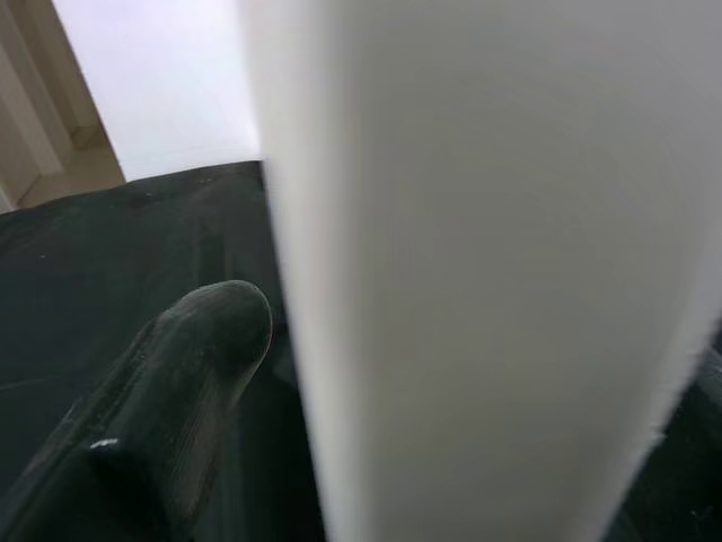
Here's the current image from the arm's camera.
**How far back from the lens is the spot at 126,106?**
49.5 centimetres

**Which sits further from the lens, the spot at 678,111 or the spot at 107,112?**
the spot at 107,112

**Of the spot at 669,79 and the spot at 138,97, which one is farther from the camera?**
the spot at 138,97

**In this picture, how far from the camera is the spot at 216,309?**
7.8 centimetres

**How far does the camera sit from the spot at 695,396?**
6.1 centimetres

